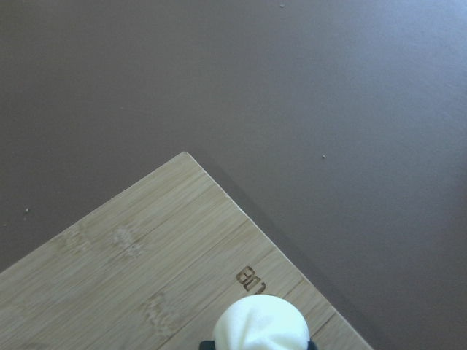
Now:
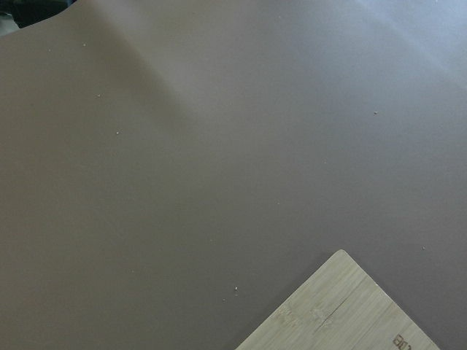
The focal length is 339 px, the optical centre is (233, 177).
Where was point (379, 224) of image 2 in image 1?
[260, 127]
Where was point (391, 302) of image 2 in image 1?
[246, 220]
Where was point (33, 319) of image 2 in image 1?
out of view
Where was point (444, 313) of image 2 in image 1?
[344, 243]
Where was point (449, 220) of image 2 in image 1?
[370, 120]
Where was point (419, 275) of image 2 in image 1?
[311, 190]
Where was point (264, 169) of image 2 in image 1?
[111, 69]
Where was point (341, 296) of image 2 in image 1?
[166, 211]
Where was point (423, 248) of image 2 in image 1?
[324, 155]
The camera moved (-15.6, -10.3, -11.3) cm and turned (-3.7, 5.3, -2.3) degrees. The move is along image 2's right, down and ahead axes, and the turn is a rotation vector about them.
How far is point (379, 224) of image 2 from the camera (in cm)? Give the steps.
Match in image 1: (260, 127)
Lens distortion: small
Without the rotation = (260, 127) rotated by (3.7, -5.3, 2.3) degrees = (231, 105)
Shift in x = 231 - 379 = -148 px
Pixels from centre = 231 - 233 = -2 px
Depth = (focal length * move right - pixels from centre * move ahead) / shift = (339 * (-15.6) - (-2) * (-11.3)) / (-148) = (-5288.4 - 22.6) / (-148) = -5311 / (-148) = 35.9 cm
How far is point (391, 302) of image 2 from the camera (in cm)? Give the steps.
Match in image 1: (246, 220)
Lens distortion: small
Without the rotation = (246, 220) rotated by (3.7, -5.3, 2.3) degrees = (213, 198)
Shift in x = 213 - 391 = -178 px
Pixels from centre = 213 - 233 = -20 px
Depth = (focal length * move right - pixels from centre * move ahead) / shift = (339 * (-15.6) - (-20) * (-11.3)) / (-178) = (-5288.4 - 226) / (-178) = -5514.4 / (-178) = 31.0 cm
